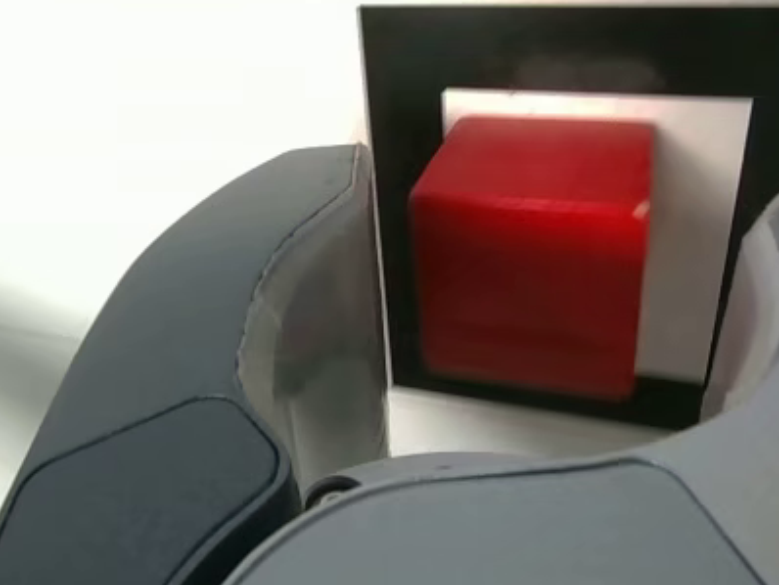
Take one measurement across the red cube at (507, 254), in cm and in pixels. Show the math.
Physical size ≈ 3.9 cm
Opposite edges: (413, 250), (644, 261)
Size in pixels = √((644 − 413)² + (261 − 250)²) = 231 px
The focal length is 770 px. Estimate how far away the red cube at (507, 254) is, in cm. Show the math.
Distance = focal length × physical size / size in pixels = 770 × 3.9 / 231 = 13.0 cm
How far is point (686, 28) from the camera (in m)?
0.143
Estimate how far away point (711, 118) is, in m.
0.150
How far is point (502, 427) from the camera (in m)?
0.208
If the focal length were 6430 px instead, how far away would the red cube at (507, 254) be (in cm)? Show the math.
Distance = focal length × physical size / size in pixels = 6430 × 3.9 / 231 = 108.6 cm
